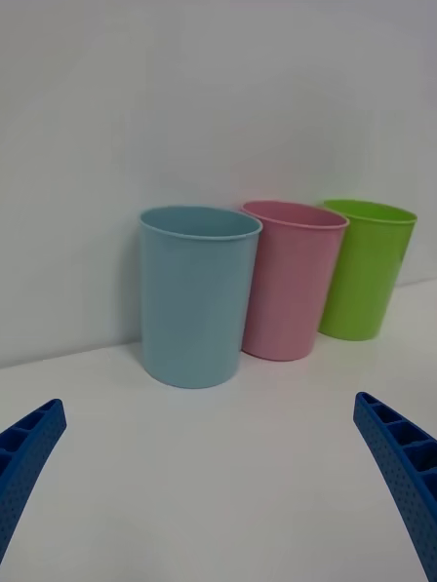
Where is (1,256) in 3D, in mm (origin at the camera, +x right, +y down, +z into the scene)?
(-281, -44, 491)

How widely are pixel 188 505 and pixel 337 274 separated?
43.5 cm

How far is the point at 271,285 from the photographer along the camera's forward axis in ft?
1.84

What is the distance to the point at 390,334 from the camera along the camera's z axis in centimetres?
72.5

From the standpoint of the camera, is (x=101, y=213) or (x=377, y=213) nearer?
(x=101, y=213)

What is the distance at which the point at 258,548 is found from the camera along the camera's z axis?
338 mm

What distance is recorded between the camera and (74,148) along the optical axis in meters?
0.48

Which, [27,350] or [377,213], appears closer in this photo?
[27,350]

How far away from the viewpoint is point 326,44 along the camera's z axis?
1.941 ft

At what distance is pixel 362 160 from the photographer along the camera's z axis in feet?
2.36

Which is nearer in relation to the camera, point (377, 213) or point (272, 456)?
point (272, 456)

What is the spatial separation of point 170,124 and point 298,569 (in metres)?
0.53

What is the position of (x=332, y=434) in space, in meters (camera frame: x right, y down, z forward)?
(0.143, 0.181, 0.479)

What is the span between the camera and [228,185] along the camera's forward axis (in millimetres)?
609

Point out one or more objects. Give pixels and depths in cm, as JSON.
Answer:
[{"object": "pink bin", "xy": [288, 279], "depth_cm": 55.3}, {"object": "light blue bin", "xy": [198, 294], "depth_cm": 47.2}, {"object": "lime green bin", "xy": [368, 266], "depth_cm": 63.4}]

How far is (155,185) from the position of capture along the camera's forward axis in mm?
553

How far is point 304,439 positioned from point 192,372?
0.17 meters

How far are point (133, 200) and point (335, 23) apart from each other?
0.41 m
